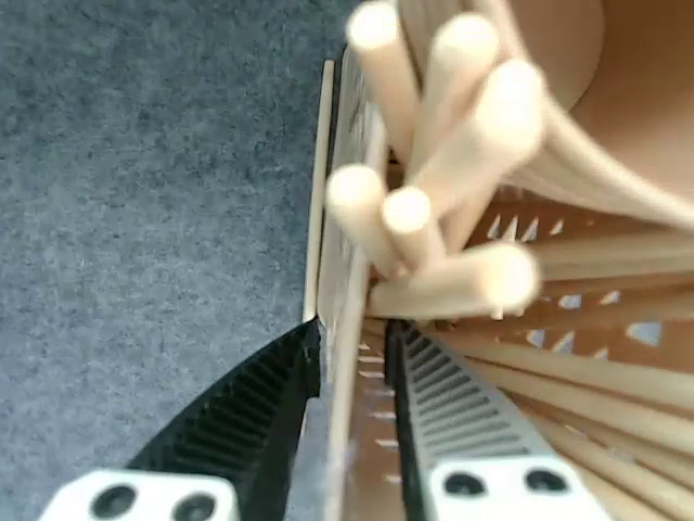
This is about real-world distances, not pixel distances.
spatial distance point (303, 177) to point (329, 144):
2 centimetres.
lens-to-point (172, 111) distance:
21 centimetres.
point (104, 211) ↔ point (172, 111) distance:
5 centimetres.
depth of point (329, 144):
22 centimetres.
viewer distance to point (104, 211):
22 centimetres.
